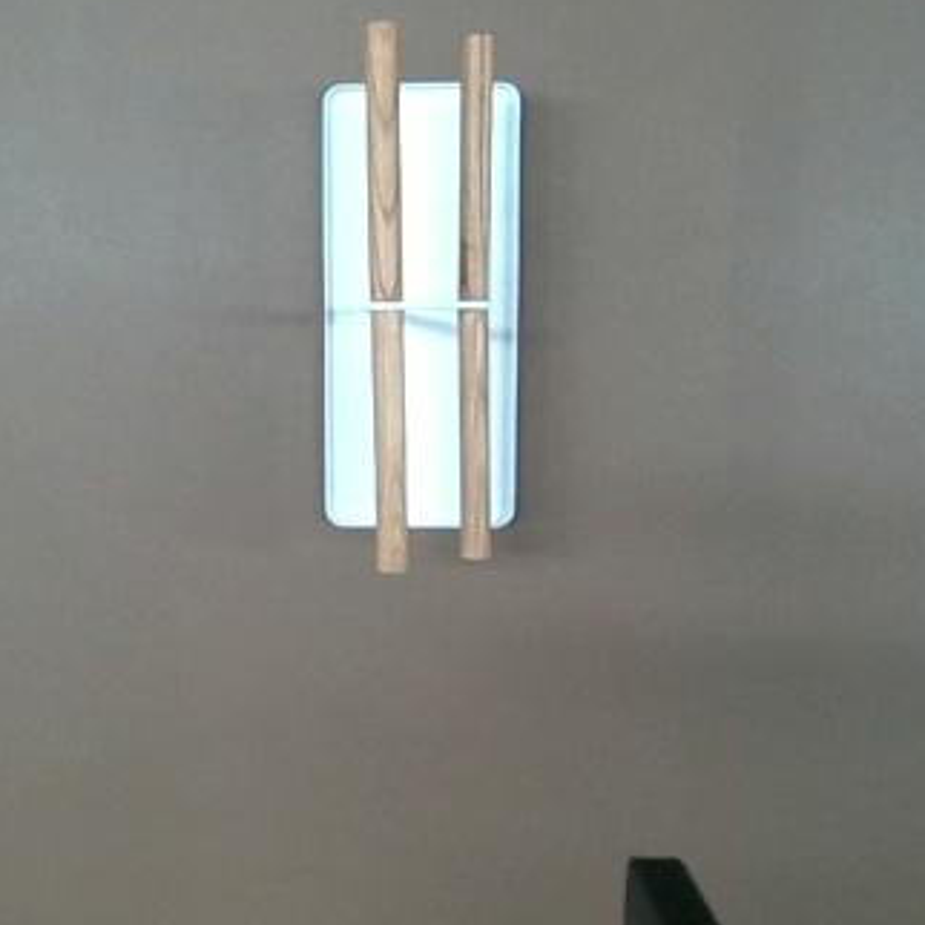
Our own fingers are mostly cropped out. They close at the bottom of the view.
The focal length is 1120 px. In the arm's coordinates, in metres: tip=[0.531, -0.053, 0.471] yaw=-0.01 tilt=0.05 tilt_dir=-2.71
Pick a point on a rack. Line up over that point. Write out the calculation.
Rack: pixel (417, 303)
Where the gripper would land: (379, 554)
Error right in the image ≈ 0.019 m
Error up in the image ≈ 0.117 m
Image right, in the arm's axes = (cos(yaw), sin(yaw)) = (cos(-0.01), sin(-0.01)) = (1.000, -0.010)
Image up, in the arm's axes = (-sin(yaw), cos(yaw)) = (0.010, 1.000)
Move = error right · image right + error up · image up = 0.019 · (1.000, -0.010) + 0.117 · (0.010, 1.000) = (0.020, 0.117) m
Target = tip + move = (0.531, -0.053) + (0.020, 0.117) = (0.551, 0.064) m
Distance to move = √(0.020² + 0.117²) = 0.119 m
Lined up to begin with (within 0.02 m)? 0.119 ≥ 0.02, so no
